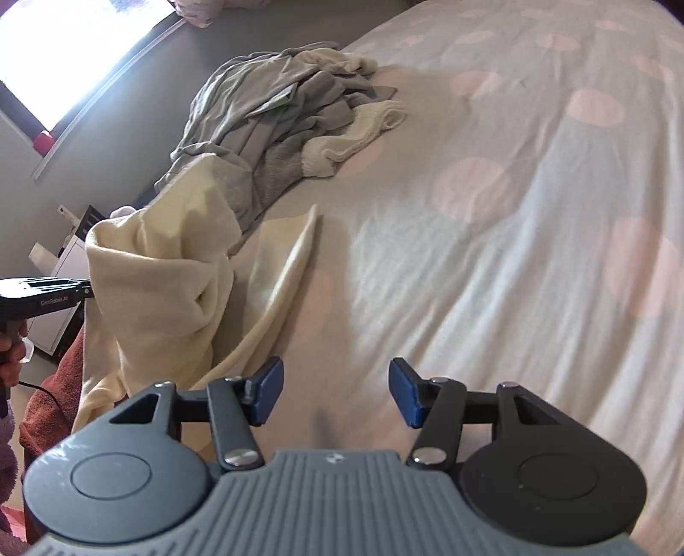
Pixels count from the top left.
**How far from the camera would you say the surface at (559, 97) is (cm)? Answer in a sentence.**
Judging by eye, the surface at (559, 97) is 22.2cm from the camera.

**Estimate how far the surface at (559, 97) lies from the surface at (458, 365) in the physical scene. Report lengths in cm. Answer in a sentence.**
The segment joining the surface at (458, 365) and the surface at (559, 97) has a length of 28.9cm.

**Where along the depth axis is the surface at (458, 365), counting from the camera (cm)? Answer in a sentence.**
Measured from the camera, the surface at (458, 365) is 16.6cm away.

